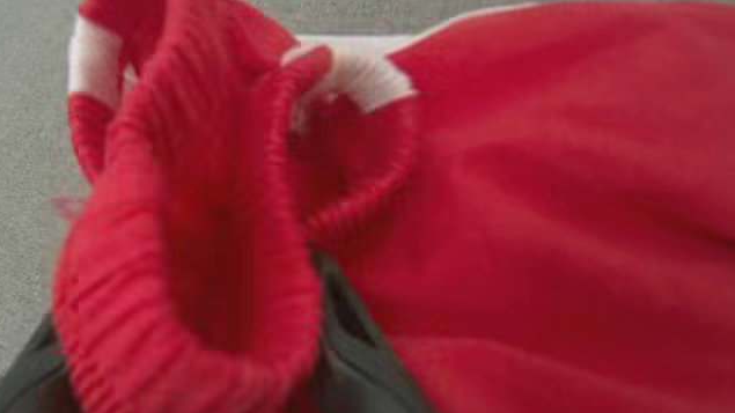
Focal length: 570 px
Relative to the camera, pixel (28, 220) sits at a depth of 7.2 inches.
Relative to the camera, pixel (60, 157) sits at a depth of 7.6 inches.
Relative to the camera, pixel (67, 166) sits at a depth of 7.4 inches.
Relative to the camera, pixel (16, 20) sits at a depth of 10.2 inches.
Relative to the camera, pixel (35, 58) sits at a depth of 9.1 inches.
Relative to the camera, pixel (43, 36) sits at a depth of 9.4 inches.
